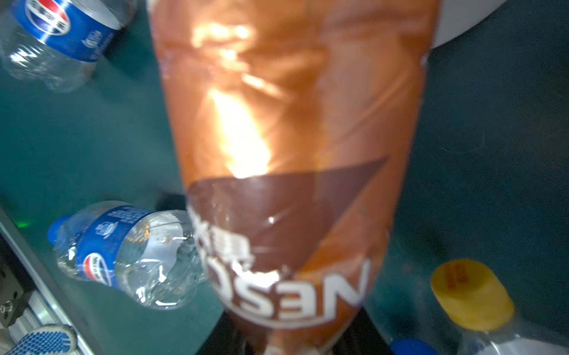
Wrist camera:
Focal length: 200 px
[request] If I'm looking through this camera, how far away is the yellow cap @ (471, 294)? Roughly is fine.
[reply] About 0.09 metres.
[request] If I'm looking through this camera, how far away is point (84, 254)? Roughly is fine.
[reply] About 0.14 metres.
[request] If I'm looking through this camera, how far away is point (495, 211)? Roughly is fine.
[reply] About 0.13 metres.
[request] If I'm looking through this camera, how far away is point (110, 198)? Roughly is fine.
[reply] About 0.21 metres.
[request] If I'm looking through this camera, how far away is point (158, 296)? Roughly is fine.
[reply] About 0.13 metres.
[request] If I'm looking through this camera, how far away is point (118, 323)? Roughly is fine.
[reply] About 0.22 metres.
